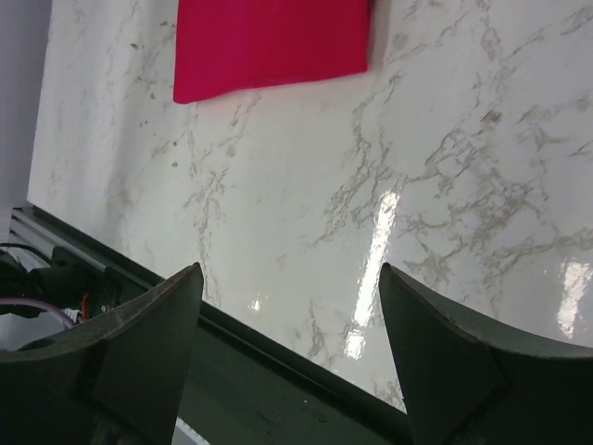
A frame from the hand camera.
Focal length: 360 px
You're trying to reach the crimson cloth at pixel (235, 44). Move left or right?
left
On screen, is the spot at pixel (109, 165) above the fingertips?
yes
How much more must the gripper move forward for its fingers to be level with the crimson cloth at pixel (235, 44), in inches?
roughly 11.5 inches
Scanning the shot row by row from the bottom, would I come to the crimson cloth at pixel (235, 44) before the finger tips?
no
